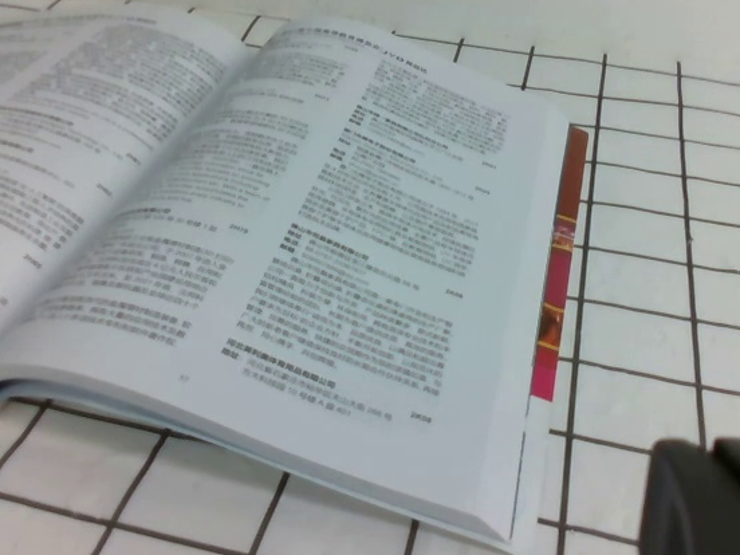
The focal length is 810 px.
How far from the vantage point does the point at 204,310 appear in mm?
293

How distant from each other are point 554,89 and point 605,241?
6.39 inches

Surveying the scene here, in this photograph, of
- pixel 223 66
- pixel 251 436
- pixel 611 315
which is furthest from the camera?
pixel 223 66

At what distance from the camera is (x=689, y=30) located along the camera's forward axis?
1.765 ft

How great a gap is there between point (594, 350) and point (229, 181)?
0.172 meters

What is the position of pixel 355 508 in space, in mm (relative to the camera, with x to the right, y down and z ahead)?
(-5, 81, 284)

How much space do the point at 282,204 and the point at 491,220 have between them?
10.3cm

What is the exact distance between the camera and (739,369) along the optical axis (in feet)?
1.123

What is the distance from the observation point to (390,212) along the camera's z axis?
0.361m

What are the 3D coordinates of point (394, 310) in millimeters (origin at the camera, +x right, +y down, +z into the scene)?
(10, 13, 325)

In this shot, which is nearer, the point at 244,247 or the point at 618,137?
the point at 244,247

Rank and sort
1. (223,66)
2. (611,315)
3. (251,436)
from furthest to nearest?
(223,66), (611,315), (251,436)

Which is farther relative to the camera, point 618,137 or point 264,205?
point 618,137

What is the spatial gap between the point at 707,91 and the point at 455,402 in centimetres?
33.1

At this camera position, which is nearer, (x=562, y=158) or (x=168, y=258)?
(x=168, y=258)

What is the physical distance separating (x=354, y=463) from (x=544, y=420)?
7.4 centimetres

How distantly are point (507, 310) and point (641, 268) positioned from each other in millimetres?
84

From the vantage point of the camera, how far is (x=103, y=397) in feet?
0.918

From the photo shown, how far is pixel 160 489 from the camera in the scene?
11.38 inches

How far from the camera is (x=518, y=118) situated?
462 millimetres

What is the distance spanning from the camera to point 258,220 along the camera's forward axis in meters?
0.333

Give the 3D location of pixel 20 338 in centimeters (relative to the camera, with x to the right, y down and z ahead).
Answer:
(-12.4, 2.2, 29.2)

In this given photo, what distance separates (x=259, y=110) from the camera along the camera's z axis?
15.59 inches
